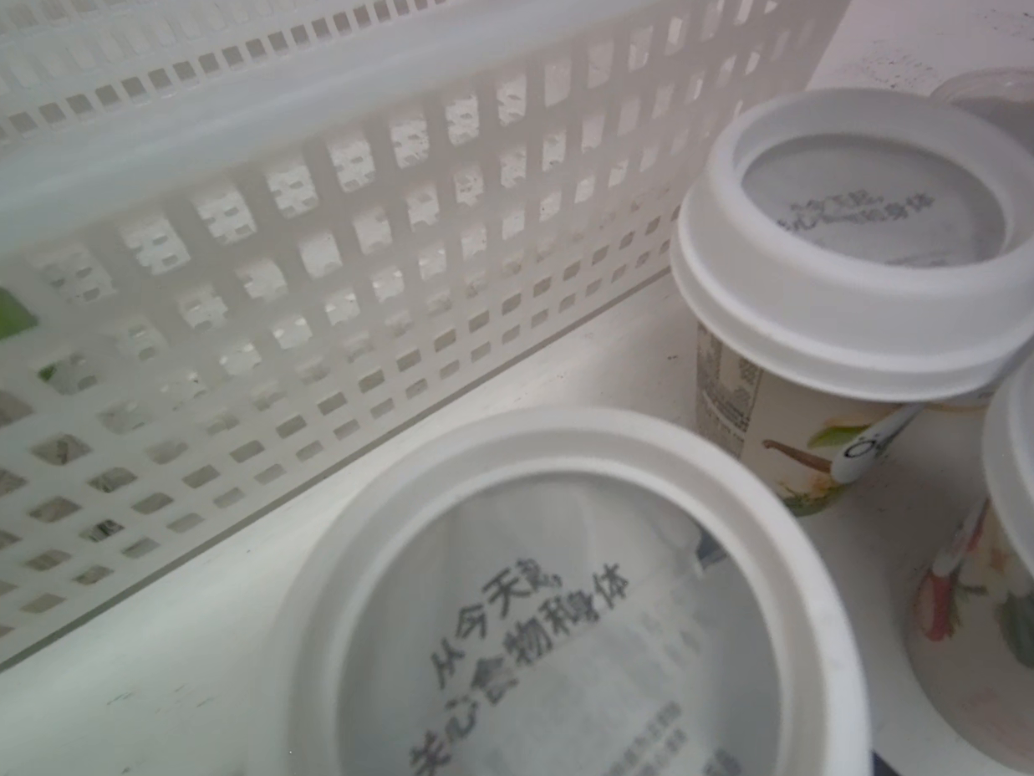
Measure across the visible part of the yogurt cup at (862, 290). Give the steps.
Actual span: about 6.4 cm
Opposite edges: (712, 149), (969, 390)
Span in the image = sqrt((969 - 712)^2 + (390 - 149)^2) = 352 px
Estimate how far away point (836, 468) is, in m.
0.132
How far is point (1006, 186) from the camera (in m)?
0.109
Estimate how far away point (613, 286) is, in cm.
18.7
